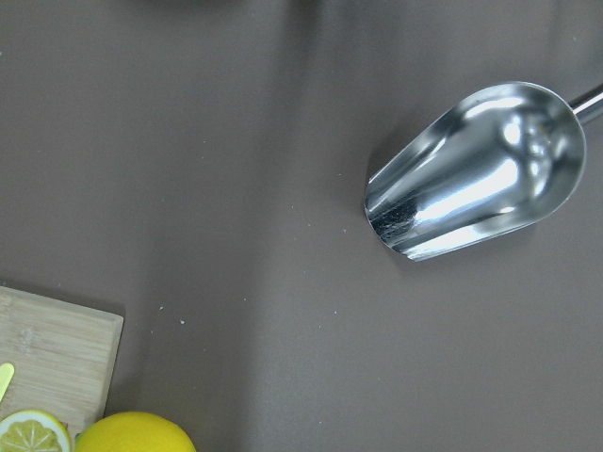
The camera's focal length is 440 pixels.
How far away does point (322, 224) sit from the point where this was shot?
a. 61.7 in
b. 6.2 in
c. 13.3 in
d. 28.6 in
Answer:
c
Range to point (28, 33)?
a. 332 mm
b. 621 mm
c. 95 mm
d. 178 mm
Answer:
a
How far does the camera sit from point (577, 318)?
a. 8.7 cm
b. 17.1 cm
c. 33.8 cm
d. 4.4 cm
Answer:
c
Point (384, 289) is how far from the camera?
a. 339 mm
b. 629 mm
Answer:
a
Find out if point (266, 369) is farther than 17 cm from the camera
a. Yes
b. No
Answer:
a
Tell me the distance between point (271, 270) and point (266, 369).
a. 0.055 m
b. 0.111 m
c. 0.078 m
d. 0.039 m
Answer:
c
